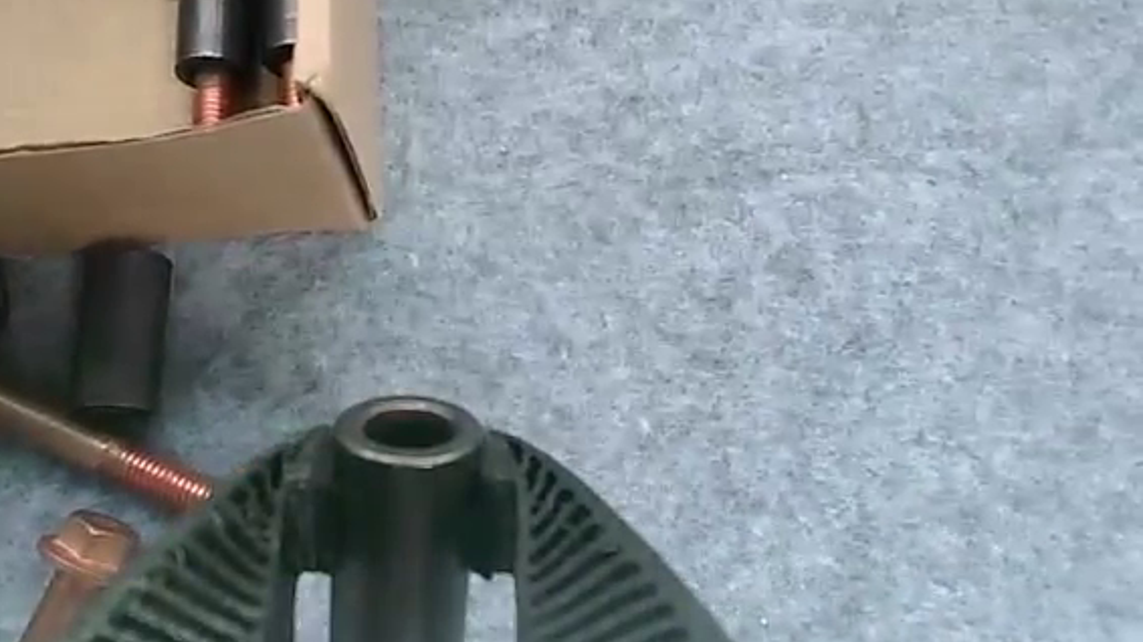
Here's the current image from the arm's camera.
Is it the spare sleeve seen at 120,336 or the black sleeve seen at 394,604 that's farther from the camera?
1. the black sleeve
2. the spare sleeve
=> 2.
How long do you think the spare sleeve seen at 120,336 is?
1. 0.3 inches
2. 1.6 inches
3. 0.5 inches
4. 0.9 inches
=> 2.
